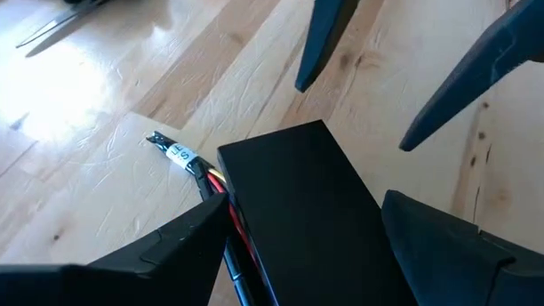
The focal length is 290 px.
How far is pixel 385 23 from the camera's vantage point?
0.22m

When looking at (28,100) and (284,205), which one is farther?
(28,100)

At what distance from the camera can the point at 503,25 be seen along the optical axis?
9.1 cm

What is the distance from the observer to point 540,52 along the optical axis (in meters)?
0.09

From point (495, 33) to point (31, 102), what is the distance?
274 millimetres

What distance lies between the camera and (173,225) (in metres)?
0.08

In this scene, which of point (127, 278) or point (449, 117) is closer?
point (127, 278)

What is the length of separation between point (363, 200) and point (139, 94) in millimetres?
173

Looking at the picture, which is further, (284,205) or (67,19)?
(67,19)

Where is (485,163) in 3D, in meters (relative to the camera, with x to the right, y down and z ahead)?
(0.120, 0.006, 0.158)

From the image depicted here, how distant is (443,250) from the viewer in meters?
0.07

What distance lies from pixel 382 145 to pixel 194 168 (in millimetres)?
111

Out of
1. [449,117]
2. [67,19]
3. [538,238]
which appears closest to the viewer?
[449,117]

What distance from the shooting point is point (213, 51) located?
0.22 metres

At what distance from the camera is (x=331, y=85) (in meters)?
0.20

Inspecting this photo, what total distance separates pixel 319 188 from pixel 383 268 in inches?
1.37

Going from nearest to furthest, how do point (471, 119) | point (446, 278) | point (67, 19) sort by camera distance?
point (446, 278) → point (471, 119) → point (67, 19)

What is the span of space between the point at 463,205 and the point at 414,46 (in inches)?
4.79

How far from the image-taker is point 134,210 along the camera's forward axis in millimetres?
161

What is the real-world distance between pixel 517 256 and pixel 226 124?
15.7 cm

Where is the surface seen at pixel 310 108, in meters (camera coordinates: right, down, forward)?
(0.025, -0.029, 0.188)

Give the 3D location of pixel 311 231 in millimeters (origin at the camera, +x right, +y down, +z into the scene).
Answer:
(14, 27, 99)

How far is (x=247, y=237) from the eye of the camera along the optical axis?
100 millimetres
